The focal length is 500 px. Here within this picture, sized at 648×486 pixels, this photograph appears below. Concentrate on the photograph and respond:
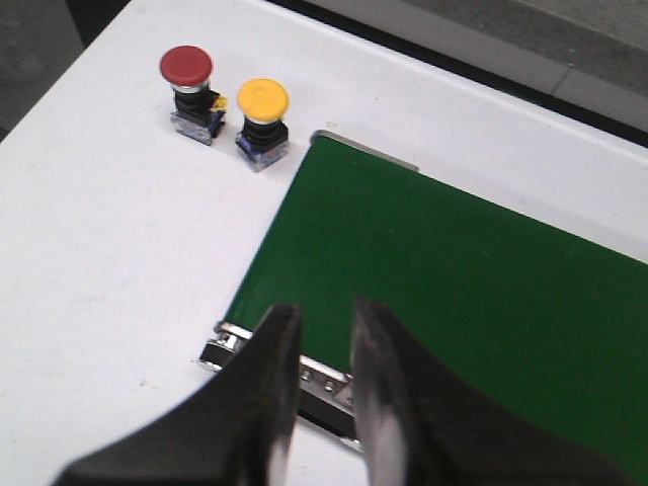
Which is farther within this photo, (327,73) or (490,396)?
(327,73)

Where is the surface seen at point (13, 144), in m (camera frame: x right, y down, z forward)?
(-0.253, -0.062, 0.407)

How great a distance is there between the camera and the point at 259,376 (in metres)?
0.084

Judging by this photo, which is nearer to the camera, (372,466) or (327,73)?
(372,466)

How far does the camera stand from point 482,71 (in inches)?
19.63

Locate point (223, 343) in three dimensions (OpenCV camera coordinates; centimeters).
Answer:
(-5.8, 7.0, 28.4)

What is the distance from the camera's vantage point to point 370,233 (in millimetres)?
329

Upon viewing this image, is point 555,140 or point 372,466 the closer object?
point 372,466

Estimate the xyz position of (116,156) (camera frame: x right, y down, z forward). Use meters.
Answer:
(-0.172, -0.053, 0.414)

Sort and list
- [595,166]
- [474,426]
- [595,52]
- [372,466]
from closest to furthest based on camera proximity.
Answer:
1. [474,426]
2. [372,466]
3. [595,52]
4. [595,166]

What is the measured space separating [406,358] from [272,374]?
0.98 inches

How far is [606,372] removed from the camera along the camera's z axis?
30.5cm

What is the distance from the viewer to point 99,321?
0.351 m

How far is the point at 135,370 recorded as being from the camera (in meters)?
0.339

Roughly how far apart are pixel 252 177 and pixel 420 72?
20.6cm

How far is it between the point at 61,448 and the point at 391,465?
1.007ft

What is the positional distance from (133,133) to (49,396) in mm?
215

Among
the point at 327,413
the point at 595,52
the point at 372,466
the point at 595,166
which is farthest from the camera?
the point at 595,166

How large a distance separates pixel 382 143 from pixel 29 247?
295 millimetres

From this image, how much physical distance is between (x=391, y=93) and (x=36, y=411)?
38.2 cm

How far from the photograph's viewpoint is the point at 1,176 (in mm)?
393

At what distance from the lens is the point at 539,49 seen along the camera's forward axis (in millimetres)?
437

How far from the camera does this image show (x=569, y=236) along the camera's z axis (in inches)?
13.56
